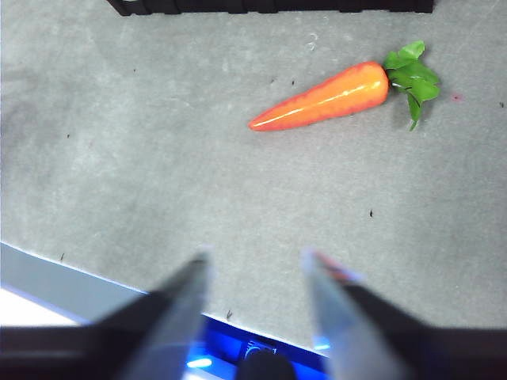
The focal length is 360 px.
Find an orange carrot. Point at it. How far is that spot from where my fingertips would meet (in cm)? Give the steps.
Where the fingertips would meet: at (259, 257), depth: about 13.4 cm
Orange carrot: at (358, 89), depth: about 32.6 cm
Ahead = object depth - fingertip depth = 32.6 - 13.4 = 19.2 cm
Right of the fingertips: about 9.0 cm
Down from the fingertips: about -11.7 cm
Straight-line distance = sqrt(ahead^2 + right^2 + down^2) = sqrt(19.2^2 + 9.0^2 + (-11.7)^2) = 24.2 cm
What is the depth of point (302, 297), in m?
0.324
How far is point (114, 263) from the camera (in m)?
0.392
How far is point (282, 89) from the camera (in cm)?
39.3
